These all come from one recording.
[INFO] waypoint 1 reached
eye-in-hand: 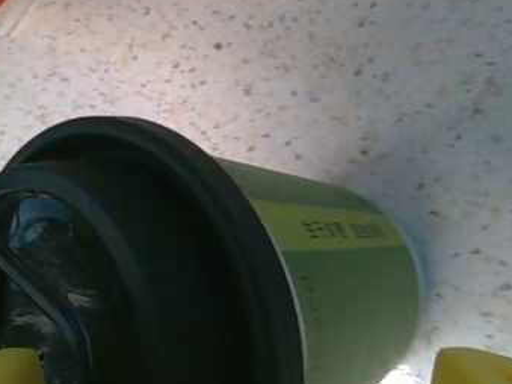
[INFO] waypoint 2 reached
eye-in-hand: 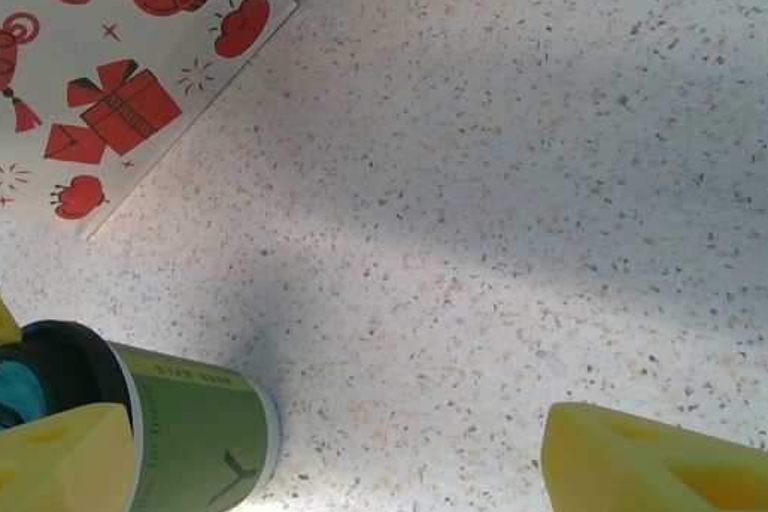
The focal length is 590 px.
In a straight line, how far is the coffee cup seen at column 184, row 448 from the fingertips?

0.131 meters

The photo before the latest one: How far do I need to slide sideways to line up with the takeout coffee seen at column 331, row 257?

Right: 0.019 meters

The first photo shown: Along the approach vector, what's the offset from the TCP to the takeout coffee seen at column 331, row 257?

0.030 meters

